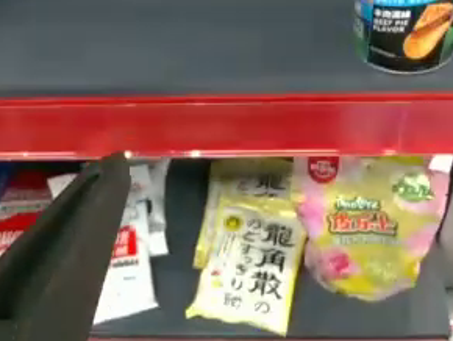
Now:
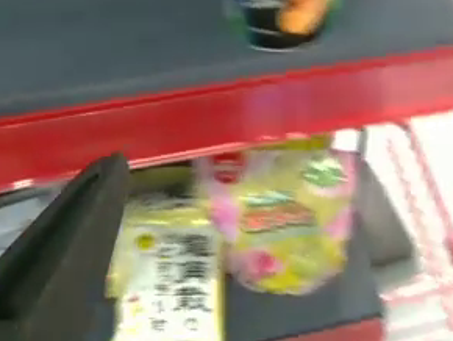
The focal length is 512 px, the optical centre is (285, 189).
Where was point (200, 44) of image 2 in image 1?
[323, 56]
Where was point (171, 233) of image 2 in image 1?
[258, 219]
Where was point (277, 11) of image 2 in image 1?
[399, 37]
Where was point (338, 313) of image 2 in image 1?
[405, 328]
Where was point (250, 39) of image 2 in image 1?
[368, 57]
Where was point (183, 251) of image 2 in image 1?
[266, 237]
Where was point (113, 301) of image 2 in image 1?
[198, 271]
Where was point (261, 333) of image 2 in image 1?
[325, 330]
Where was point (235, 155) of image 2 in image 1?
[332, 158]
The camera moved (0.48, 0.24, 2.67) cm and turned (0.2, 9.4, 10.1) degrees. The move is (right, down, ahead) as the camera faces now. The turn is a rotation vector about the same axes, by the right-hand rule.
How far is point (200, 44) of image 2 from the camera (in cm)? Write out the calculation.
Match in image 1: (323, 56)
Lens distortion: small
Without the rotation = (323, 56) rotated by (-0.2, -9.4, -10.1) degrees = (215, 60)
Disparity in y = 60 - 44 = 16 px
Pixels from centre = 60 - 189 = -129 px
Depth = (focal length * move down - pixels from centre * move ahead) / disparity = (512 * 0.24 - (-129) * 2.67) / 16 = (122.88 - (-344.43)) / 16 = 467.31 / 16 = 29.2 cm
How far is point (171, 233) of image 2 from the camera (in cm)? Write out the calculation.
Match in image 1: (258, 219)
Lens distortion: small
Without the rotation = (258, 219) rotated by (-0.2, -9.4, -10.1) degrees = (179, 233)
Disparity in x = 179 - 171 = 8 px, too small to triangulate
Estimated depth ≈ 69.4 cm
